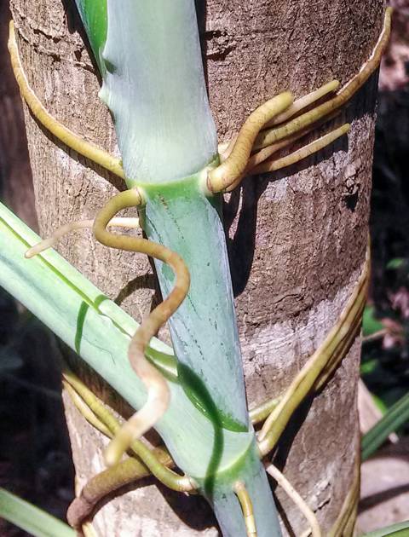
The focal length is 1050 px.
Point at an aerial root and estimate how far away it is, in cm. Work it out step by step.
Pixel: (147, 324)
Edge pixels: (117, 462), (135, 188)
Span in the image = √((135 - 117)² + (462 - 188)²) = 275 px
Actual span ≈ 9.5 cm
Distance = focal length · actual span / span in the image = 1050 · 9.5 / 275 = 36.3 cm
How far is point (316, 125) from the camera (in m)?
0.463
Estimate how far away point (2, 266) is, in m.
0.454
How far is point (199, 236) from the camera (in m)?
0.430
